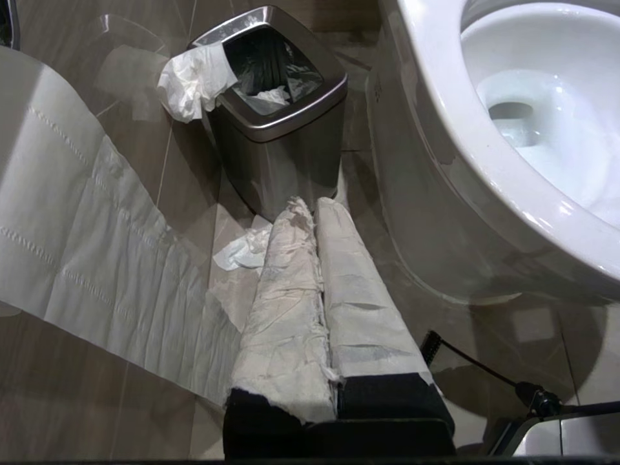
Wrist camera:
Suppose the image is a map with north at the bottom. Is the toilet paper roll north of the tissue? Yes
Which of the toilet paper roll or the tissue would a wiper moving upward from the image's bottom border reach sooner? The toilet paper roll
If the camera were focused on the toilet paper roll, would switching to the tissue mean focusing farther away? Yes
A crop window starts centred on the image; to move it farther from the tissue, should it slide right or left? Right
